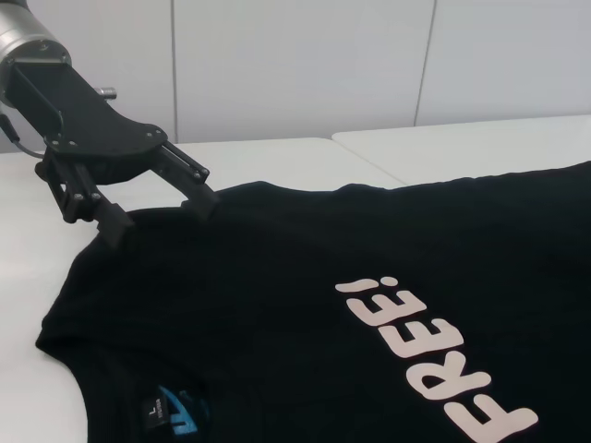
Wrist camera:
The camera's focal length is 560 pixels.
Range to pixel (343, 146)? Looking through the camera, pixel (343, 146) is about 31.7 inches away.
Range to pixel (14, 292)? Looking through the camera, pixel (14, 292) is about 16.2 inches away.
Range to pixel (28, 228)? Looking through the camera, pixel (28, 228) is about 19.8 inches away.
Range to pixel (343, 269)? Looking through the camera, pixel (343, 269) is about 18.5 inches away.
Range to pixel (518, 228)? Looking through the camera, pixel (518, 228) is about 22.6 inches away.
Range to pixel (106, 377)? Looking through the camera, pixel (106, 377) is about 13.0 inches away.
